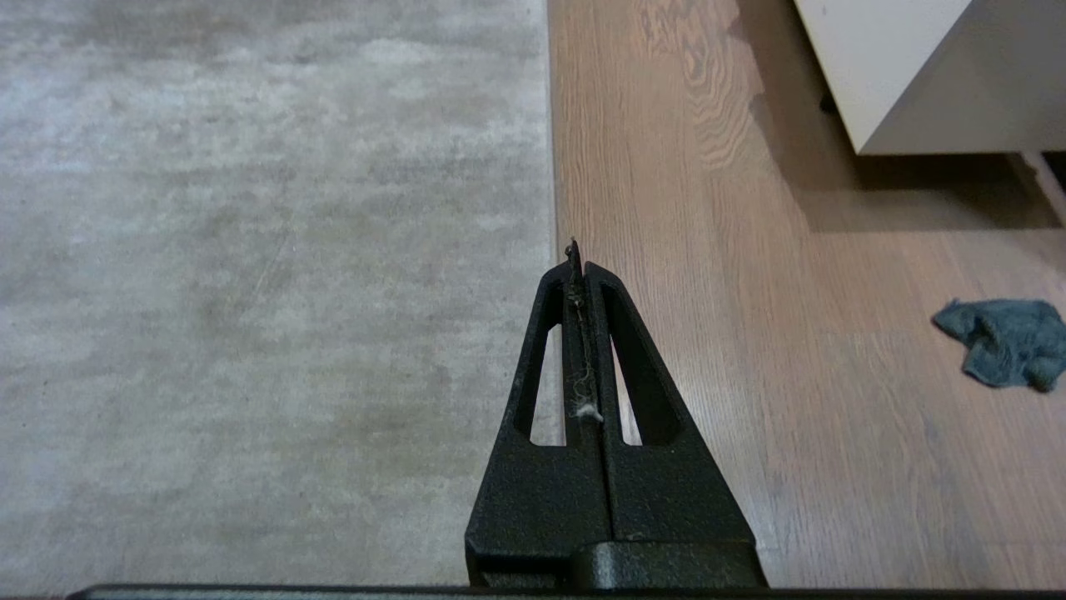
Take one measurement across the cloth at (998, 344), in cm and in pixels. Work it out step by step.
True size ≈ 13.0 cm
Edge pixels: (998, 298), (998, 387)
Size in the image = 387 - 298 = 89 px
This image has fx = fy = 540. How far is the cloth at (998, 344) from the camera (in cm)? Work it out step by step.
Distance from the camera = focal length × true size / size in the image = 540 × 13.0 / 89 = 78.9 cm
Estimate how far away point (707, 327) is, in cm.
81.1
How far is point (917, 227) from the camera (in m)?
0.891
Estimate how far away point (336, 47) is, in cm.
109.1
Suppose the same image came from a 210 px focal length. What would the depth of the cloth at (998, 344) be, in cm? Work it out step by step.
Distance from the camera = focal length × true size / size in the image = 210 × 13.0 / 89 = 30.7 cm
